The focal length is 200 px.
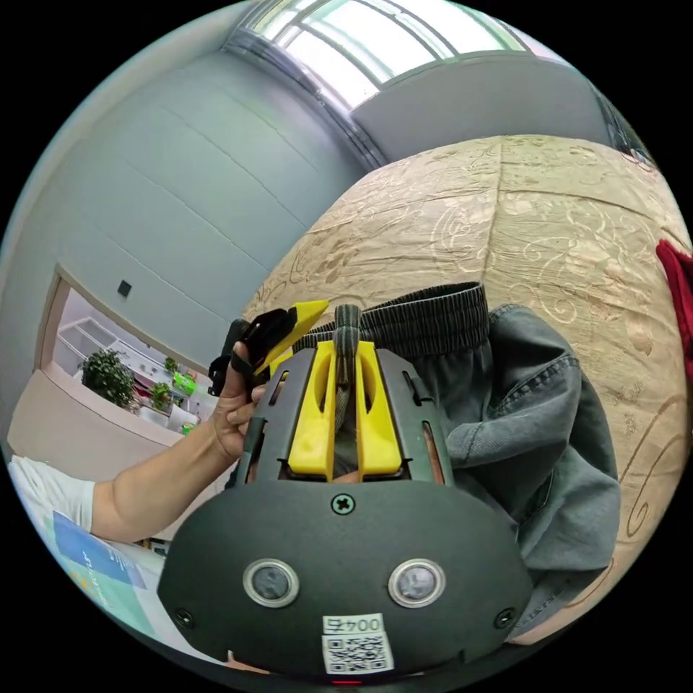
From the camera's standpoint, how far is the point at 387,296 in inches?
20.20

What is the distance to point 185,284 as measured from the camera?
57.49 inches

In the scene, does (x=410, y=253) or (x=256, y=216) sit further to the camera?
(x=256, y=216)

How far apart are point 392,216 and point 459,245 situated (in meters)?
0.413

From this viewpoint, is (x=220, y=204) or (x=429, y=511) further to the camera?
(x=220, y=204)

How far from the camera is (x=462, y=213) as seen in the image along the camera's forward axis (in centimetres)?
48.6

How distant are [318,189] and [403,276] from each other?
7.460 ft

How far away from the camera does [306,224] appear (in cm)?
199.5

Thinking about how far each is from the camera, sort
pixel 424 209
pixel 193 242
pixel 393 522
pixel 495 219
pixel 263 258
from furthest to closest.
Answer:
pixel 263 258 → pixel 193 242 → pixel 424 209 → pixel 495 219 → pixel 393 522

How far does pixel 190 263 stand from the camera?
1432 mm

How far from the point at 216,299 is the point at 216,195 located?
1045 mm

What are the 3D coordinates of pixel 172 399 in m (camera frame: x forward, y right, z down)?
(3.144, -3.610, 0.969)

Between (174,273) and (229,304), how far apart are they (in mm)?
643

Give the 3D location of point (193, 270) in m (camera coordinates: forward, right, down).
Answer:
(1.468, -1.446, -0.761)

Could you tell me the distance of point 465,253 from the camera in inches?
16.34

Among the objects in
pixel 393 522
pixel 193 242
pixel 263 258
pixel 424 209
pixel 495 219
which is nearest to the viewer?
pixel 393 522

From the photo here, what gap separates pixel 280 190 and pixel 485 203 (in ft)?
6.966

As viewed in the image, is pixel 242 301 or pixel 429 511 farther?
pixel 242 301

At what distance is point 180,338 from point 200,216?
1183 millimetres

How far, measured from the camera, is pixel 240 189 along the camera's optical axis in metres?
1.448

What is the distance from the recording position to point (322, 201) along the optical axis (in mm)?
2009

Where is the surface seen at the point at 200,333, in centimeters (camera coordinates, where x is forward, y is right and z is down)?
(168.6, -146.2, -18.8)

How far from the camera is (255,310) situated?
1.124 metres
